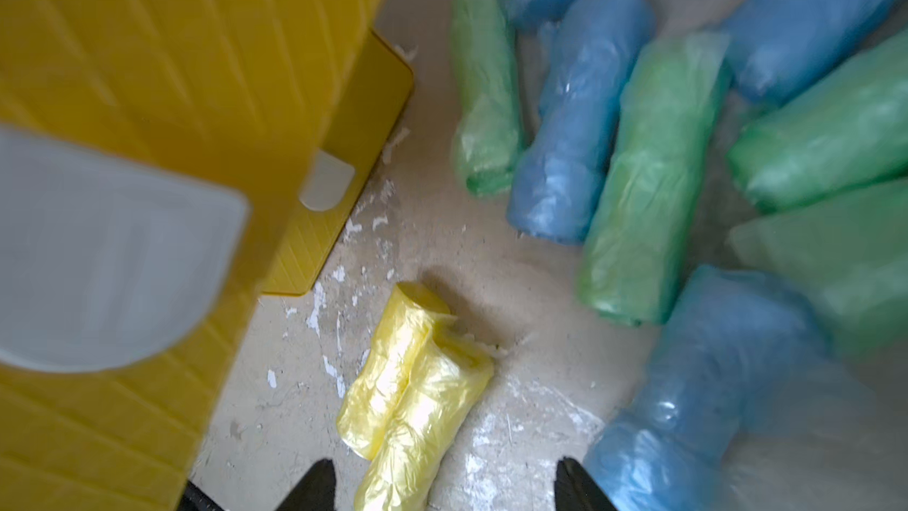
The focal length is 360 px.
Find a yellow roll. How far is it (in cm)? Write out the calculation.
Position in the image: (453, 369)
Edge pixels: (389, 421), (446, 449)
Span in pixels = sqrt((446 - 389)^2 + (449 - 421)^2) = 64 px
True span ≈ 3.4 cm
Distance = focal length * true span / span in pixels = 360 * 3.4 / 64 = 19.1 cm
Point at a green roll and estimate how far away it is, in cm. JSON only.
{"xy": [672, 96], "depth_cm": 14.2}
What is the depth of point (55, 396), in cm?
7.1
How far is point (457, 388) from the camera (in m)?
0.185
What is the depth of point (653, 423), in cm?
13.5
